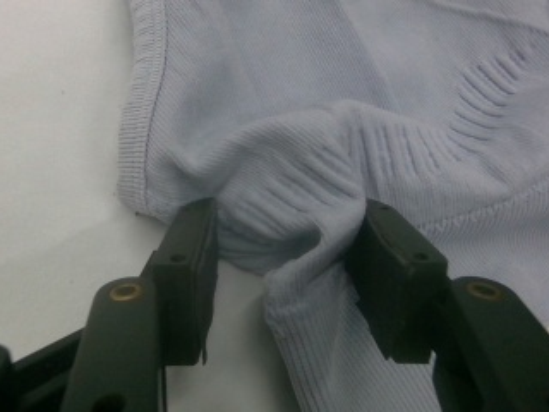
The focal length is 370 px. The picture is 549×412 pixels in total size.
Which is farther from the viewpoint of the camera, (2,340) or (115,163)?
(115,163)

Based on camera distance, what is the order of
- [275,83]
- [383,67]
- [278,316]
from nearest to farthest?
[278,316]
[275,83]
[383,67]

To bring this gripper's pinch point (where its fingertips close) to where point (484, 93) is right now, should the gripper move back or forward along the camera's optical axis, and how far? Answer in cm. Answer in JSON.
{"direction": "forward", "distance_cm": 6.3}

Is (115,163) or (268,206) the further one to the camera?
(115,163)

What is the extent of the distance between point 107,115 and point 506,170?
0.494 feet

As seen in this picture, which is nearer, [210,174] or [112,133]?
[210,174]

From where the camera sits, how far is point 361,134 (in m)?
0.120

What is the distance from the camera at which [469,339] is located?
0.205 ft

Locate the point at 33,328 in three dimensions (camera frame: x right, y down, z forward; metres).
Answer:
(-0.063, 0.032, 0.092)

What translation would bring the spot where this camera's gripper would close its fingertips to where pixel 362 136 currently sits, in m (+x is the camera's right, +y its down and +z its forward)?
(0.027, -0.030, 0.006)

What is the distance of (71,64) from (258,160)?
0.082m

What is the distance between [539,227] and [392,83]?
8.3 cm

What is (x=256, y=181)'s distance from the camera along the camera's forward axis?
0.094 meters

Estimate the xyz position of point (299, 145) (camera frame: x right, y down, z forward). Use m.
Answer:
(0.006, -0.015, 0.095)

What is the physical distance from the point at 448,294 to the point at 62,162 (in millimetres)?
110

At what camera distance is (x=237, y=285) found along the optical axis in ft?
0.309

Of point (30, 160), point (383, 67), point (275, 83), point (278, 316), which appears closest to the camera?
point (278, 316)

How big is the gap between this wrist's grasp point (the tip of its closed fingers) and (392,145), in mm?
48

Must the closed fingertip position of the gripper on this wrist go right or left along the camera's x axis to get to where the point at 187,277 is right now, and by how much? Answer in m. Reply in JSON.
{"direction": "left", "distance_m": 0.017}

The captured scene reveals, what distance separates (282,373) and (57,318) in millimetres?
61

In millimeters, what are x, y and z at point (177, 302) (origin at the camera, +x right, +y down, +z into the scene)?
(-18, 18, 69)

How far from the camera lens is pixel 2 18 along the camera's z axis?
0.403 feet

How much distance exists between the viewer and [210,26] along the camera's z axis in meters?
0.123

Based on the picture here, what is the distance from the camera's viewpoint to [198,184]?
0.304 ft

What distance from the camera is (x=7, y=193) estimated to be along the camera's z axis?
102mm

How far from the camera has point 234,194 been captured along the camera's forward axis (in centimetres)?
9.3

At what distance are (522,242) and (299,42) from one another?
11.9 cm
